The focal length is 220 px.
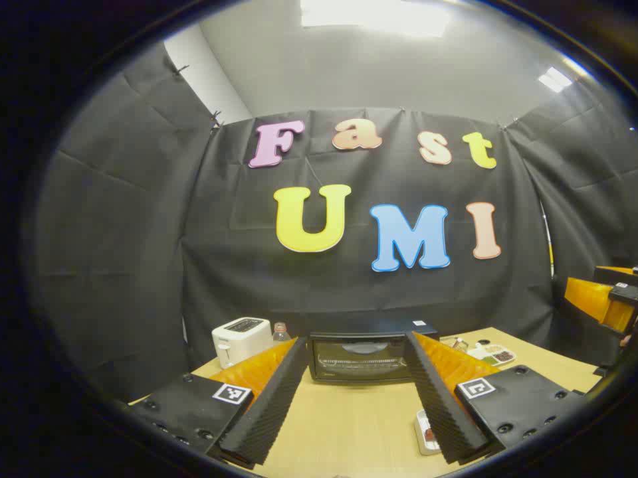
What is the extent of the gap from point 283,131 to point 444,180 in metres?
0.92

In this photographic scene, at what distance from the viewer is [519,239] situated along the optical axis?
73.6 cm

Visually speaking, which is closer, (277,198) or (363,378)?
(363,378)

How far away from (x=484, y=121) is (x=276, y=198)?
1462 mm

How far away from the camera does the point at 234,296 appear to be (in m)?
0.92

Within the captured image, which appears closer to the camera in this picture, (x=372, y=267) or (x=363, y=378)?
(x=363, y=378)

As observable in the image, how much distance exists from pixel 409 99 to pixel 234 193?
177.4cm

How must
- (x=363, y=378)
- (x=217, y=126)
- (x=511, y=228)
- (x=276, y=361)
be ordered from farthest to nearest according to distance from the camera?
(x=217, y=126) → (x=511, y=228) → (x=363, y=378) → (x=276, y=361)

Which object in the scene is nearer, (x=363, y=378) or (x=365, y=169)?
(x=363, y=378)

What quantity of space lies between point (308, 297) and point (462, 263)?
720 millimetres

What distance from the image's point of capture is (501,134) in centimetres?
83.5

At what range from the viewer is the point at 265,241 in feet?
3.10

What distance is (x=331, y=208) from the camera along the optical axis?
92.8cm

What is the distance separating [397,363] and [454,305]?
50.7 centimetres

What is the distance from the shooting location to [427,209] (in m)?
0.87

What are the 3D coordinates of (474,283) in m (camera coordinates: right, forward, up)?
(0.715, 0.773, -0.234)

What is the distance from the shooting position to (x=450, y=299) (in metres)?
0.78

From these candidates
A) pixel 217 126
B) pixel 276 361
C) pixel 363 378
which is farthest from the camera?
pixel 217 126

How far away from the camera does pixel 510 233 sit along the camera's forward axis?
770mm

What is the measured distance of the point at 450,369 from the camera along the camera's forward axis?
76 millimetres

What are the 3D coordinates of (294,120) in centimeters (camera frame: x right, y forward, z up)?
(-16.7, 106.1, 78.1)

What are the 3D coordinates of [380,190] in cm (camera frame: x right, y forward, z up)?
(27.7, 92.2, 25.3)

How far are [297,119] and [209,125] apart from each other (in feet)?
1.96
